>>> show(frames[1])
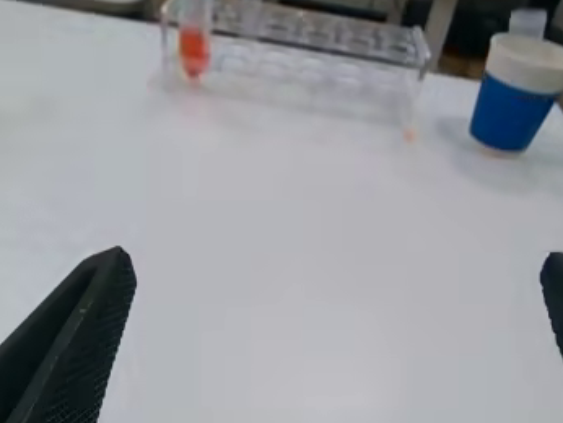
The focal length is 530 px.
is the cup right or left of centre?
right
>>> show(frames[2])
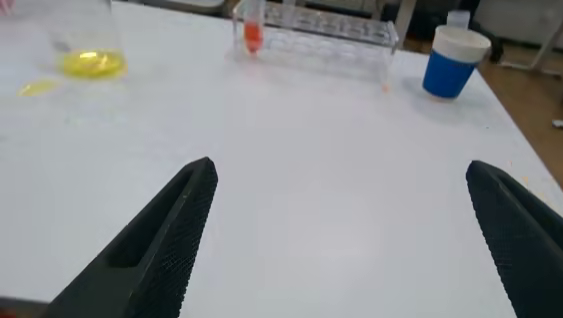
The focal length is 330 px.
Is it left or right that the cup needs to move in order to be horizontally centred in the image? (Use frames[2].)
left
